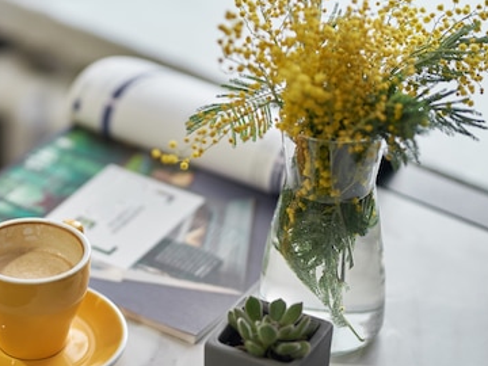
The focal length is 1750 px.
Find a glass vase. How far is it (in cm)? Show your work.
Location: (330, 239)
Edges: (319, 138), (338, 353)
Size in the image = √((338 - 319)² + (353 - 138)²) = 216 px
Real size ≈ 13.8 cm
Distance from the camera = focal length × real size / size in the image = 1750 × 13.8 / 216 = 111.8 cm
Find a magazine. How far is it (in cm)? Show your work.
Location: (134, 204)
Edges: (29, 152), (256, 269)
Size in the image = √((256 - 29)² + (269 - 152)²) = 255 px
Real size ≈ 19.2 cm
Distance from the camera = focal length × real size / size in the image = 1750 × 19.2 / 255 = 131.8 cm
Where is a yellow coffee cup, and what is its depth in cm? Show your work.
Location: (31, 282)
Edges: (29, 358), (34, 217)
Size in the image = √((34 - 29)² + (358 - 217)²) = 141 px
Real size ≈ 9.1 cm
Distance from the camera = focal length × real size / size in the image = 1750 × 9.1 / 141 = 112.9 cm
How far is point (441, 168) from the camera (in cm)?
143.6
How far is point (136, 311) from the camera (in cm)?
120.6
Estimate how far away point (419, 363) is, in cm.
117.1
